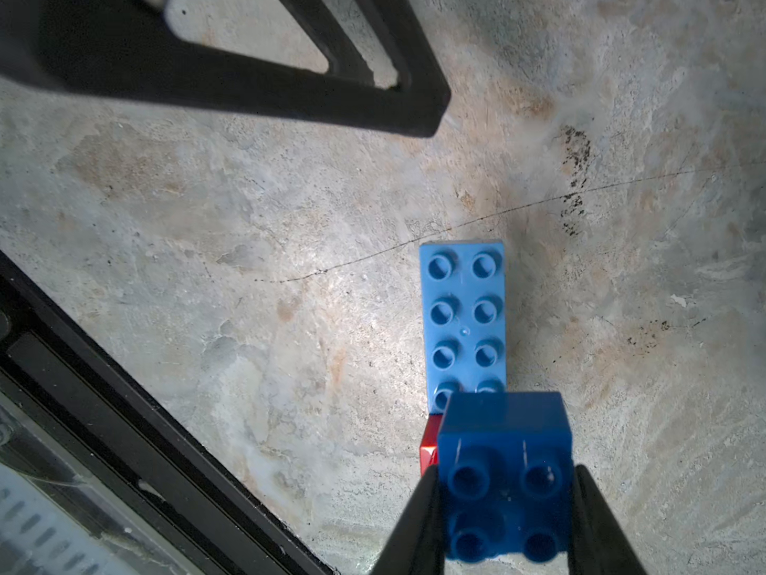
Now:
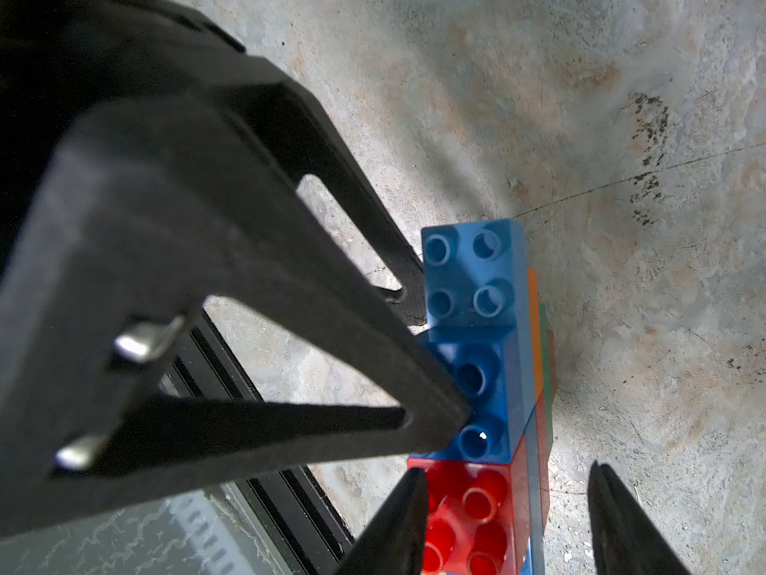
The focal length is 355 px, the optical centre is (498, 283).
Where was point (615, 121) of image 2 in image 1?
[549, 147]
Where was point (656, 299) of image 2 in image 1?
[579, 295]
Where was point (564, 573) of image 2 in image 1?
hidden
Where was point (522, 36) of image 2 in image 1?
[470, 58]
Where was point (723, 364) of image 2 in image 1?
[624, 342]
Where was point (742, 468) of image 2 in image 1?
[635, 416]
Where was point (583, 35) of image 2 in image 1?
[524, 68]
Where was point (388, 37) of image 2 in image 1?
hidden
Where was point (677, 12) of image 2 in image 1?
[598, 63]
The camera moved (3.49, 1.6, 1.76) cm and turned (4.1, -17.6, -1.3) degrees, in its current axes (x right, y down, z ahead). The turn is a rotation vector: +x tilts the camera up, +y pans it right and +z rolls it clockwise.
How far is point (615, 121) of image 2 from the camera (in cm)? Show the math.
In image 1: (549, 147)
Lens distortion: small, but non-square pixels can throw off triangulation
Estimated depth ≈ 17.0 cm
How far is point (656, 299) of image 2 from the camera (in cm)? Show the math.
In image 1: (579, 295)
Lens distortion: small
Corrected for the turn = (579, 295) rotated by (-4.1, 17.6, 1.3) degrees = (707, 327)
Shift in x = 707 − 656 = 51 px
Pixels from centre = 707 − 498 = 209 px
Depth = (focal length × move right − pixels from centre × move ahead) / shift = (355 × 3.49 − 209 × 1.76) / 51 = (1238.95 − 367.84) / 51 = 871.11 / 51 = 17.1 cm
